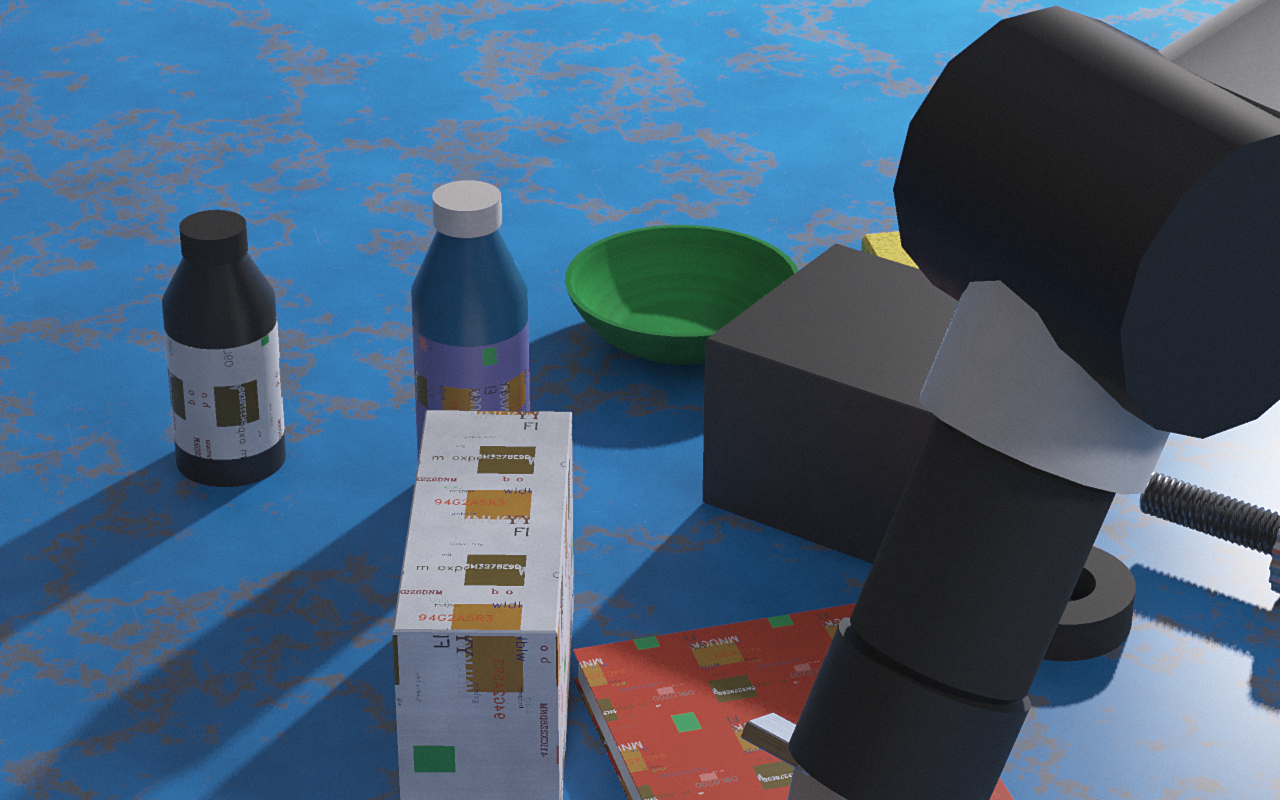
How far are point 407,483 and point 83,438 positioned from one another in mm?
162

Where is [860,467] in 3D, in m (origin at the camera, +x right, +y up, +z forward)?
(0.096, -0.030, 1.271)

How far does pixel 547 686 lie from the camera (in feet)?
3.567

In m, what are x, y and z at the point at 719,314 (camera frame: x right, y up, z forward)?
(0.041, 0.044, 1.481)

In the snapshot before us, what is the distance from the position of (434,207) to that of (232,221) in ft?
0.339

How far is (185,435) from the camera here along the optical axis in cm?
133.8

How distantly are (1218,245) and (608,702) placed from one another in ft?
1.539

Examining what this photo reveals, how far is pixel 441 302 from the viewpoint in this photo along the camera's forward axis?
1.270 m

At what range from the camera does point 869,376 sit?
1.262 m

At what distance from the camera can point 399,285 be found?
151.4 cm

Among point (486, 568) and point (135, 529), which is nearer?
point (486, 568)

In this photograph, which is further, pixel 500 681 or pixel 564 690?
pixel 564 690

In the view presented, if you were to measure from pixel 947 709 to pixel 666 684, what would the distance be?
376 mm

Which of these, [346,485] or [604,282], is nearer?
[346,485]

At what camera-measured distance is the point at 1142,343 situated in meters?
0.769

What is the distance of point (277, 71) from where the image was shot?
174.7cm

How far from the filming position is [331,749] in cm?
117.4
